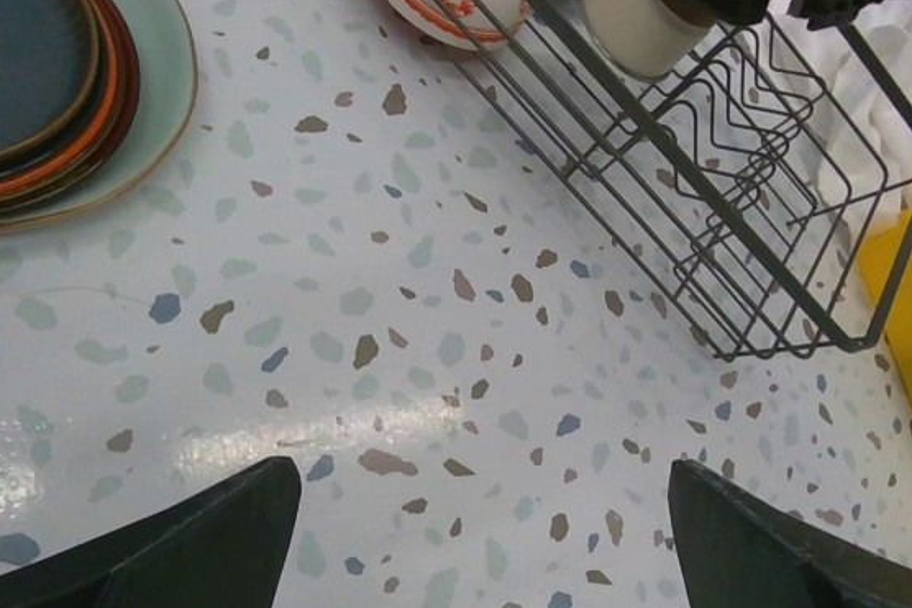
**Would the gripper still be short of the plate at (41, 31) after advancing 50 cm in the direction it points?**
no

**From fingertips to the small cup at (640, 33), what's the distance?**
31.4 cm

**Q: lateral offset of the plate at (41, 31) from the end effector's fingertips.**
left: 18.6 cm

